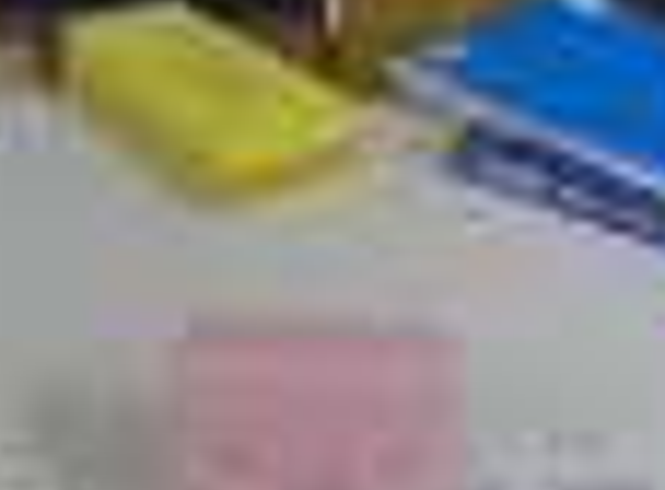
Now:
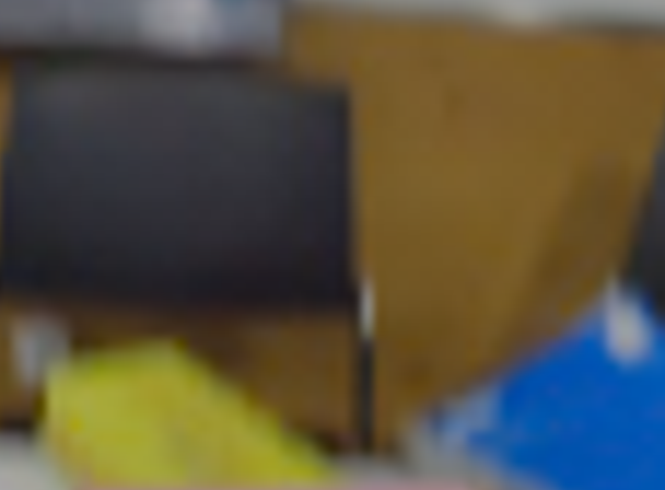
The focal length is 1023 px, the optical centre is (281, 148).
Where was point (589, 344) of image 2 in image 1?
out of view
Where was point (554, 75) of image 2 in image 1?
out of view
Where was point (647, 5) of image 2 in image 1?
out of view
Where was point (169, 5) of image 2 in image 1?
out of view
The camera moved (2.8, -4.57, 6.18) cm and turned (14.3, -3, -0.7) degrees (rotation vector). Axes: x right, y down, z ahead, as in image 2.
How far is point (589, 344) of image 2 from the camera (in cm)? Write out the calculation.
In image 1: out of view, so can't triangulate
Depth by eye: about 56.6 cm
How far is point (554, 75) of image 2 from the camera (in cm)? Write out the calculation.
In image 1: out of view, so can't triangulate
Depth by eye: about 149.5 cm
